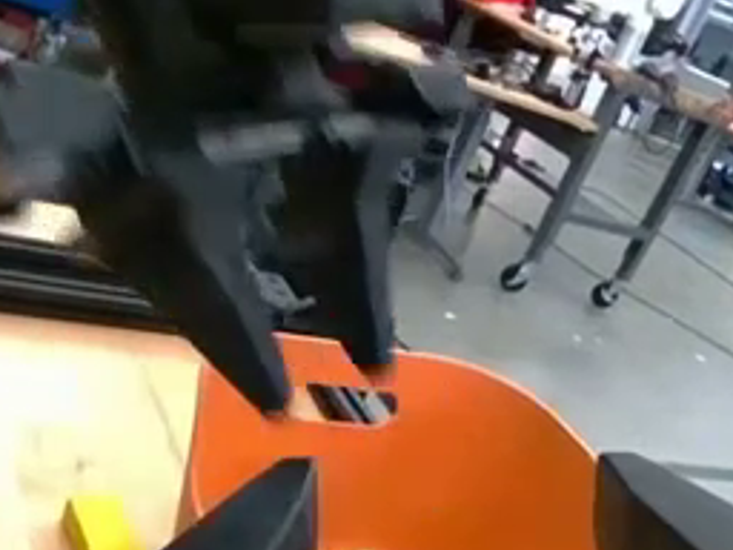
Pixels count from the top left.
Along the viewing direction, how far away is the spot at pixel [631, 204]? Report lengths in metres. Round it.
4.4
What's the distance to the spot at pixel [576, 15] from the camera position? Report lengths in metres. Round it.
3.7
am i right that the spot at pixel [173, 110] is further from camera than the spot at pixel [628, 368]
no
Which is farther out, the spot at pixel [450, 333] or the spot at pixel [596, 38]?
spot at pixel [596, 38]
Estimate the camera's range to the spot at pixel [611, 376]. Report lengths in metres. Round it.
3.1
